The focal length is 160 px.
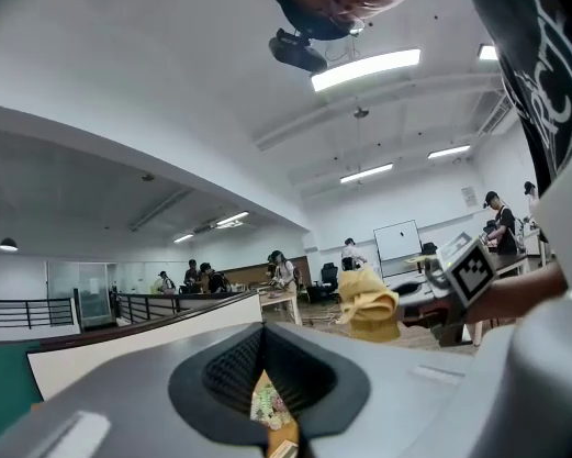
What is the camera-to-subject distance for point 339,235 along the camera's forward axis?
4924 millimetres

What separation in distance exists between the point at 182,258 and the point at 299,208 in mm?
4175

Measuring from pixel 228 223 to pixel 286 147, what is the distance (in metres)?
2.796

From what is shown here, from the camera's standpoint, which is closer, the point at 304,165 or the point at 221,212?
the point at 304,165

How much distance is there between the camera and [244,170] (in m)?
2.219

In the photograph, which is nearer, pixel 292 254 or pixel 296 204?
pixel 296 204

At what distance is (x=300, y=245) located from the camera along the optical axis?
5.082 metres

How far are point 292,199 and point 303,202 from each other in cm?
122.6

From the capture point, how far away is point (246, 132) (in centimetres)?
259.2

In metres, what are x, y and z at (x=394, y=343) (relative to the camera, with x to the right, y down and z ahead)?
(1.490, 1.471, 1.728)

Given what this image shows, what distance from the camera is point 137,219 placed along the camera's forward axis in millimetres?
3971

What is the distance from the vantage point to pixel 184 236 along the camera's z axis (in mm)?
5049

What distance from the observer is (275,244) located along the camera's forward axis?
5242mm

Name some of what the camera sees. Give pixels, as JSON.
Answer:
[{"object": "calculator", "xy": [286, 455]}, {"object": "cloth", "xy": [367, 299]}]

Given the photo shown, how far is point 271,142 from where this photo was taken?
2917 millimetres

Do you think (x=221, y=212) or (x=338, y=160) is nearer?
(x=338, y=160)

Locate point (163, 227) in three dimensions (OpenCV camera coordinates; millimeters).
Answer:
(-4143, -107, 4749)

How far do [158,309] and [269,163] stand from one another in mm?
3817
